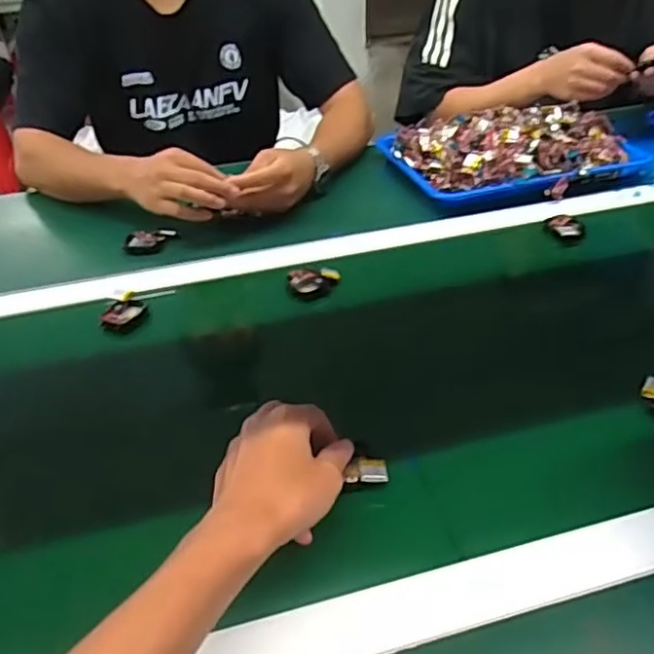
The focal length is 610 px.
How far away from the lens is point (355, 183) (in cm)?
87.6

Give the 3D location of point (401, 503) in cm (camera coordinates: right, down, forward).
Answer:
(5.3, 12.6, 43.8)

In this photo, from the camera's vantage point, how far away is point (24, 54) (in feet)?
2.950

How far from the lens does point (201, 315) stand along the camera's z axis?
102.8 cm

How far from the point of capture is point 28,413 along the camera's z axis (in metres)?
0.826

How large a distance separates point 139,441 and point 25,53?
60.8 centimetres

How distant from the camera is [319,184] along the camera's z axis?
32.39 inches

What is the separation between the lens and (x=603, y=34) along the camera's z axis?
1.118 metres

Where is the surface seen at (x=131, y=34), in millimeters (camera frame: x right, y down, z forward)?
(-294, -441, 926)

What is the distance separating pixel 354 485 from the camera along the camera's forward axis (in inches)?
17.55

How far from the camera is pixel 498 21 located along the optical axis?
41.38 inches

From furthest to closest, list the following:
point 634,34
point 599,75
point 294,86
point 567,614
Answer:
point 634,34 > point 294,86 > point 599,75 > point 567,614

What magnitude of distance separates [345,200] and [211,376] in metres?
0.450

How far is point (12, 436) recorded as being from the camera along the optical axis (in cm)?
81.9

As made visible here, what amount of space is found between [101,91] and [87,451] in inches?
23.21

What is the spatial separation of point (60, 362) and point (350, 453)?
559 millimetres

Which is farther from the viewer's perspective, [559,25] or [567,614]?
[559,25]

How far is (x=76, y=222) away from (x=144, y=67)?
0.270 meters

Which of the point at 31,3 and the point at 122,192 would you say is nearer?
the point at 122,192

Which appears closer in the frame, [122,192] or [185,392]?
[122,192]

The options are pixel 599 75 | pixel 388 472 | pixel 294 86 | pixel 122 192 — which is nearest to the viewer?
pixel 388 472

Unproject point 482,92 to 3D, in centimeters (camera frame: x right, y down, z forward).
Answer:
(26.0, -39.2, 102.9)

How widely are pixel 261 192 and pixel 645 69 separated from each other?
596 mm
